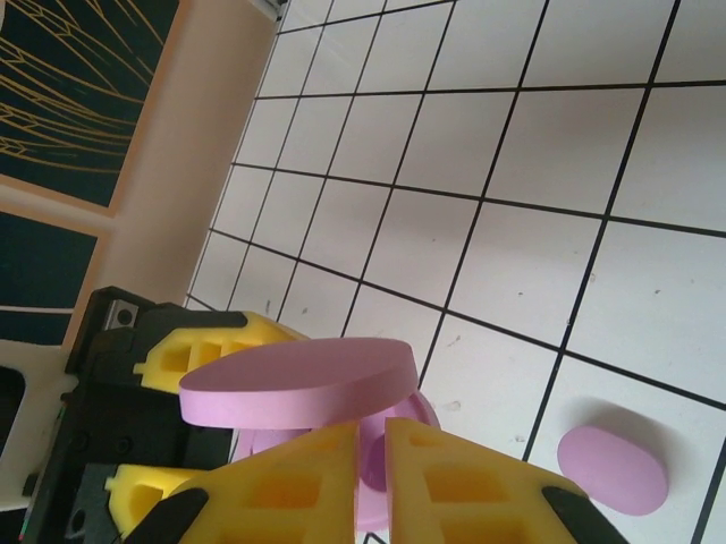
Relative to the camera, the spot at 354,368 sits at a depth of 9.9cm.
Relative to the camera, the spot at 576,372 sits at a depth of 30.7cm.
Relative to the camera, the spot at 587,364 sits at a depth of 30.4cm.
Relative to the camera, the spot at 177,470 sits at a depth of 13.3cm.
